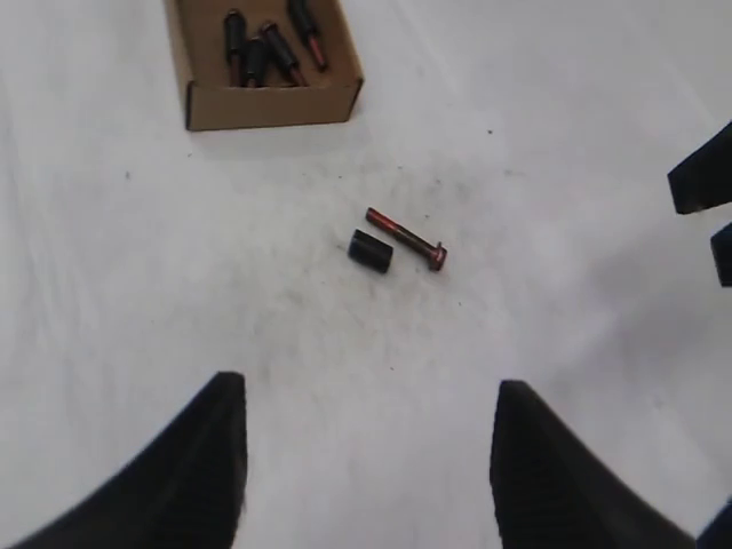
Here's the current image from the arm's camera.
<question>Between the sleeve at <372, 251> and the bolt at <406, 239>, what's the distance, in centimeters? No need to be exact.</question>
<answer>3 centimeters</answer>
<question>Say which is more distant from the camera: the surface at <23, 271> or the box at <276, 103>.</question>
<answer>The box at <276, 103></answer>
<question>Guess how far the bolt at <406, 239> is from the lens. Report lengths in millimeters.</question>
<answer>379 millimeters</answer>
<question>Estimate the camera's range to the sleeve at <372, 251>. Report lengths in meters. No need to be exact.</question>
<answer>0.36 meters</answer>
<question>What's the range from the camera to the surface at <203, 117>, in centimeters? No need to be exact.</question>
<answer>37 centimeters</answer>
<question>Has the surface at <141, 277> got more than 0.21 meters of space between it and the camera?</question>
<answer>Yes</answer>
